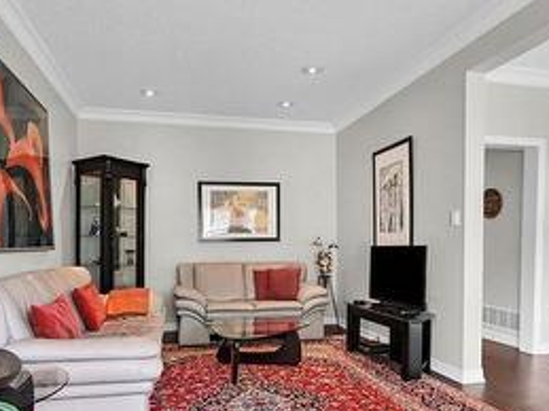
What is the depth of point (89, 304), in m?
3.432
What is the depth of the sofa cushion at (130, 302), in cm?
408.6
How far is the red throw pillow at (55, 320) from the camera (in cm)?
254.7
